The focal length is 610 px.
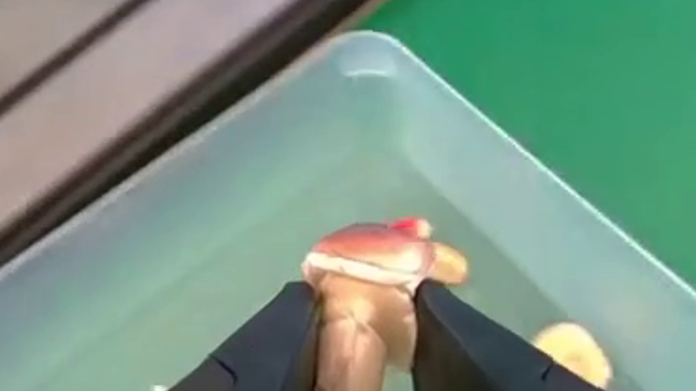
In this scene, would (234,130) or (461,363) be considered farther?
(234,130)

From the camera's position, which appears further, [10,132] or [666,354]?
[10,132]

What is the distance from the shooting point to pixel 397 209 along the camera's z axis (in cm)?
26.7

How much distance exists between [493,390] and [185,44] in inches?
66.35

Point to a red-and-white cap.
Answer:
(373, 256)

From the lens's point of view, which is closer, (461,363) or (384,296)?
(461,363)

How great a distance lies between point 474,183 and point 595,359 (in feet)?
0.25

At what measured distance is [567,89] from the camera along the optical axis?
0.948 feet

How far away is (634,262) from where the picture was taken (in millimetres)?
181

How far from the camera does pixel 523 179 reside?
0.675 ft

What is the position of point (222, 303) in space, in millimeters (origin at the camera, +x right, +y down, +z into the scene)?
(-54, 47, 258)

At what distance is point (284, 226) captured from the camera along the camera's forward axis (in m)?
0.27

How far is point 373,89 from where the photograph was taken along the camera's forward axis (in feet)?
0.83

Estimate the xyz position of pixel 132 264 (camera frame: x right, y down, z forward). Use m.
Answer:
(-0.090, 0.029, 0.246)

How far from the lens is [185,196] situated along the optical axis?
0.24 m

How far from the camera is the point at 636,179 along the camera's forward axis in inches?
10.29

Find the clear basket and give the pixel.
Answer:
[166, 271]

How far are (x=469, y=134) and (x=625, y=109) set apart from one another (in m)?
0.10

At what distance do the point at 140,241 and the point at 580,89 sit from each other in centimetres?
20.7
